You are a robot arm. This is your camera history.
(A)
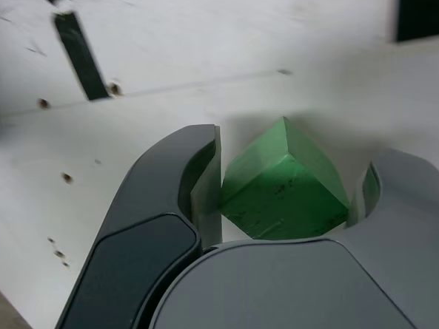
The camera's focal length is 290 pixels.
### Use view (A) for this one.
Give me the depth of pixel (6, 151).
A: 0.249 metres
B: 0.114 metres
A: 0.249 metres

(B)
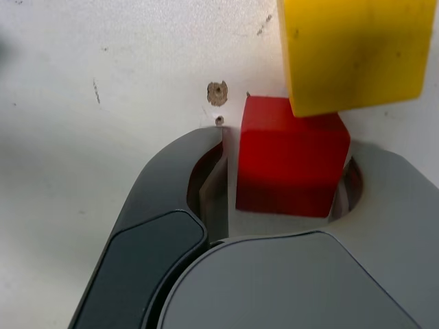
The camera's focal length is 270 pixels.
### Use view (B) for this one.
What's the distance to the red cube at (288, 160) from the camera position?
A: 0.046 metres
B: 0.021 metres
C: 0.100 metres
C: 0.100 metres

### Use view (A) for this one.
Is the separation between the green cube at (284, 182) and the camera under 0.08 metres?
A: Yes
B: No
B: No

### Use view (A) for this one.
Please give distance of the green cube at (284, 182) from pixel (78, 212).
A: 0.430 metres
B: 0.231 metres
B: 0.231 metres

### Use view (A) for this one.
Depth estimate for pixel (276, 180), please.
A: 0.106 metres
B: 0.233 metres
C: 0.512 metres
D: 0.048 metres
A: 0.106 metres

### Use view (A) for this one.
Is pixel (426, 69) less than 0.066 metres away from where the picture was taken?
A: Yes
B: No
B: No

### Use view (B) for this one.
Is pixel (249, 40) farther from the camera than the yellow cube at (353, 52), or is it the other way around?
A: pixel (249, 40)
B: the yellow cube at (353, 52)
A: pixel (249, 40)

